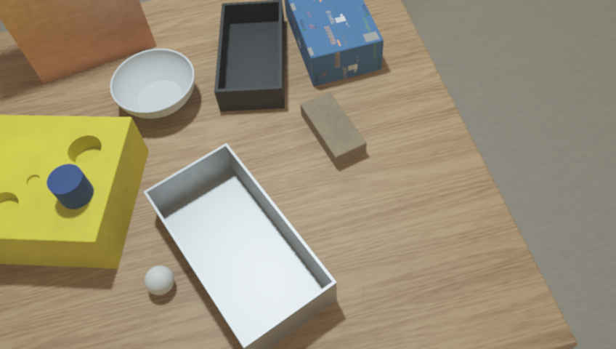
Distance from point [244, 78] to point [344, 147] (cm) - 16.0 centimetres
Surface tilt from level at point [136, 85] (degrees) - 44°
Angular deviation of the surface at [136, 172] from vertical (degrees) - 0°
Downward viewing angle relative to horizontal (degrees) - 58°
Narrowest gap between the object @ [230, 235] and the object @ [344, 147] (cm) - 8.4 centimetres
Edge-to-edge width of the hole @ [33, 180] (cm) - 1.3 centimetres
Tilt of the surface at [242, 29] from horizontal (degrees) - 0°
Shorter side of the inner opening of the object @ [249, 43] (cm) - 6.5 centimetres
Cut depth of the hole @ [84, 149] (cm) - 1.8 centimetres
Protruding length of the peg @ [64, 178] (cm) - 2.7 centimetres
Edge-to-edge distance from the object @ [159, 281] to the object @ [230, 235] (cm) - 1.7 centimetres
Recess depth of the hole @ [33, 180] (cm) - 0.3 centimetres
